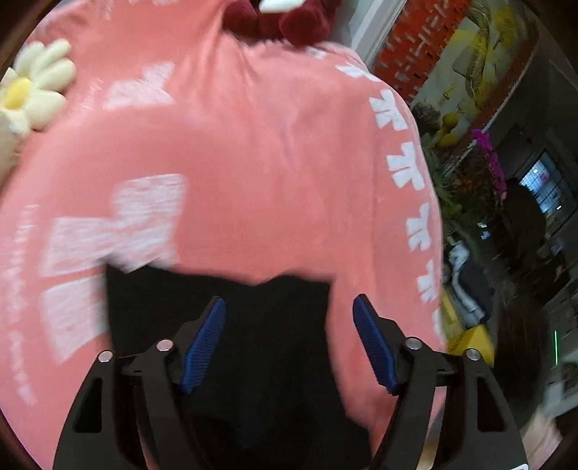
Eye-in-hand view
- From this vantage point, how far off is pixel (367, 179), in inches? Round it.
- 17 in
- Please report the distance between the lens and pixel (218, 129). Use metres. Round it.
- 0.43 m
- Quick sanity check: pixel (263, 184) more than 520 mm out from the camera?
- No
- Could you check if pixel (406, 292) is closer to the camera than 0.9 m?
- Yes
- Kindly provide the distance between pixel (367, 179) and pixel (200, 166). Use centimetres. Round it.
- 32 cm
